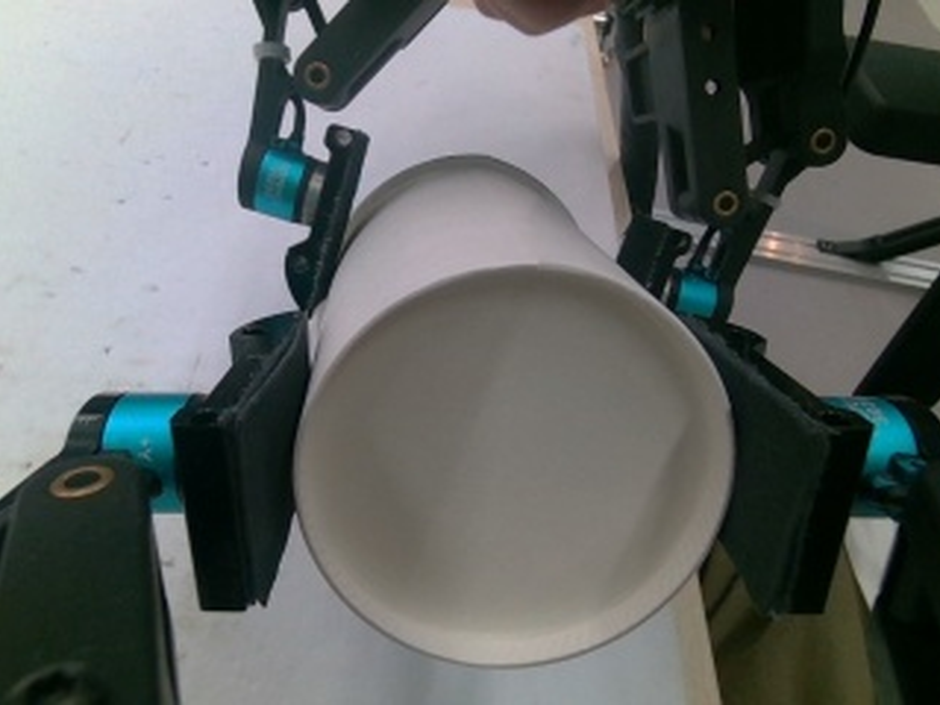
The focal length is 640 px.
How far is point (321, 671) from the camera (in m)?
0.17
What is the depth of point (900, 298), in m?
1.01
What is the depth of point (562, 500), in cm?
8.3
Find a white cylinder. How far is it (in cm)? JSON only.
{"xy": [515, 442], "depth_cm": 8.1}
